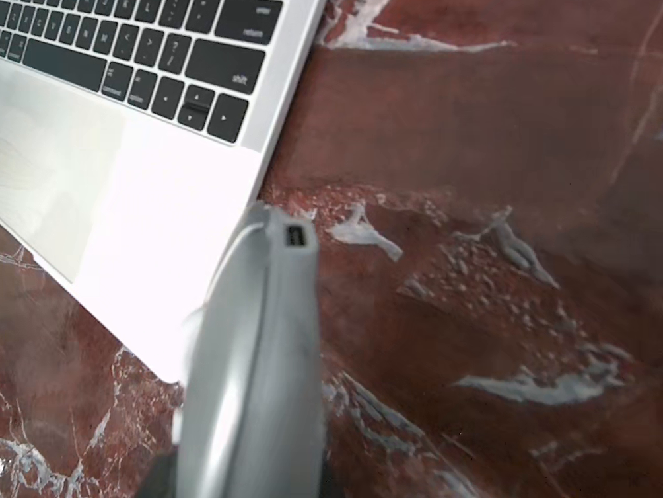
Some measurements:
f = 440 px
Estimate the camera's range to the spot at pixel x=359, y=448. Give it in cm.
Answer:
15.2 cm
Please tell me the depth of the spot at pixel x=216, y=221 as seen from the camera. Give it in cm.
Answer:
17.1 cm
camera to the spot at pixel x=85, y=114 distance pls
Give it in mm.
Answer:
214 mm
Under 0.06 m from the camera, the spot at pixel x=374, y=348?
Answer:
no
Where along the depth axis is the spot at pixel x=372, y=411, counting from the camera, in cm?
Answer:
15.1 cm
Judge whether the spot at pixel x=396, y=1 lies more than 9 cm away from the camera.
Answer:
yes
